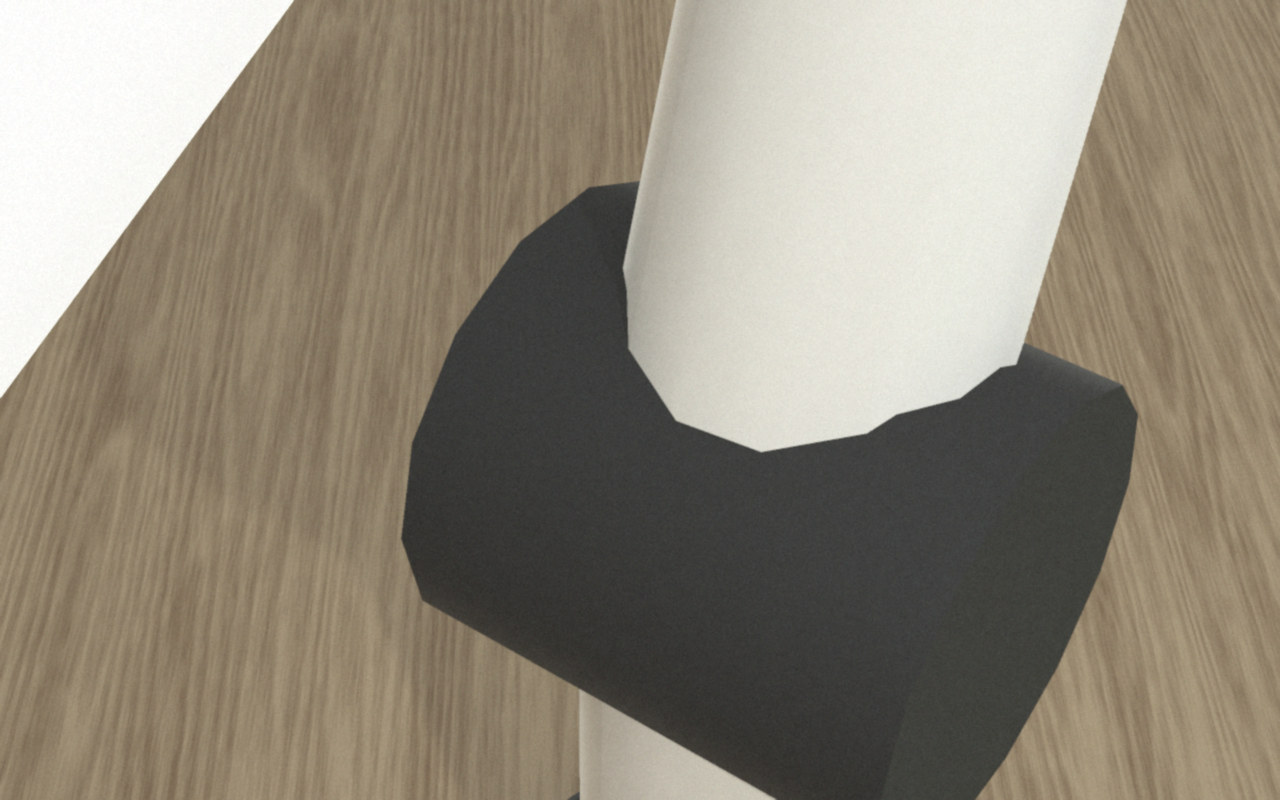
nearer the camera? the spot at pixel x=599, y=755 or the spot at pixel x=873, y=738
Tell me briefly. Closer: the spot at pixel x=873, y=738
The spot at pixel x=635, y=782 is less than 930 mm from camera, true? yes
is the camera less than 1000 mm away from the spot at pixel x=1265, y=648 yes
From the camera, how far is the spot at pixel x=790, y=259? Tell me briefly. Approximately 378 mm.
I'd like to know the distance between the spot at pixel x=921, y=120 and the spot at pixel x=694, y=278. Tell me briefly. I get 54 mm.
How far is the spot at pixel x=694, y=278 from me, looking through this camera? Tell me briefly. It's 391 mm away.
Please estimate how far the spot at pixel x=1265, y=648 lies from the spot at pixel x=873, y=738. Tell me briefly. It comes to 343 mm.
